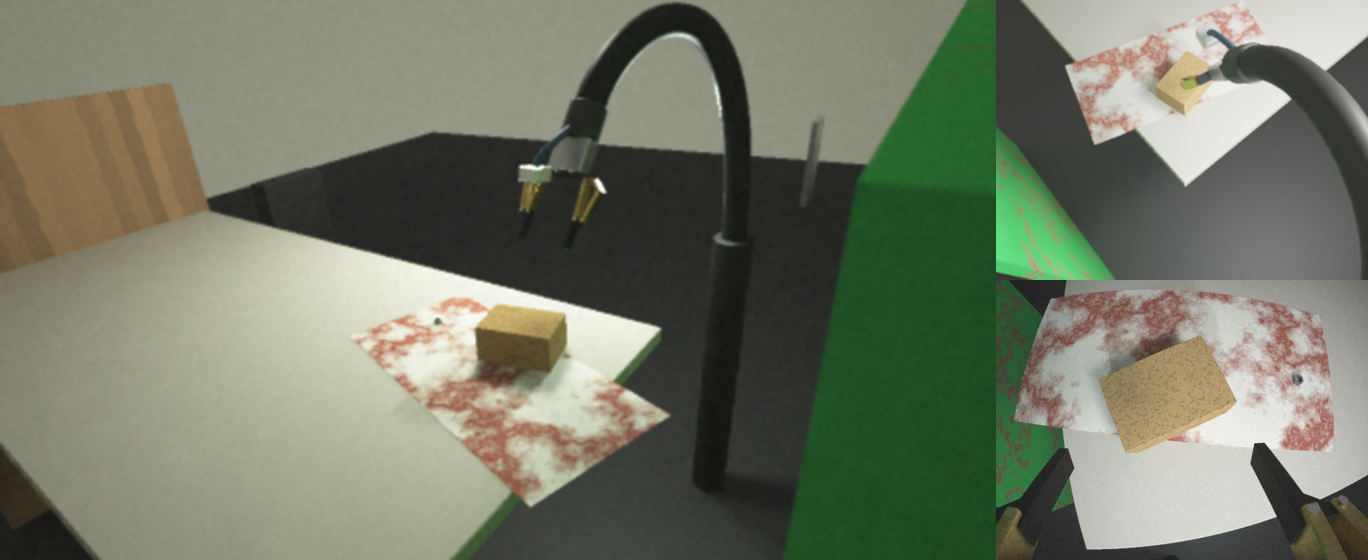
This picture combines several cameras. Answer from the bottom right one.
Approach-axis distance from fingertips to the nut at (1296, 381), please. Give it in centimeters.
Along the gripper's pointing direction, the nut at (1296, 381) lies ahead of the fingertips by 19 centimeters.
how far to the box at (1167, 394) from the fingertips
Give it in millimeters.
Straight-line range from the fingertips to the box at (1167, 394): 134 millimeters.
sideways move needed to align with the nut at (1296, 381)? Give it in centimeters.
In the left-right direction, the nut at (1296, 381) is displaced from the claw by 20 centimeters to the right.
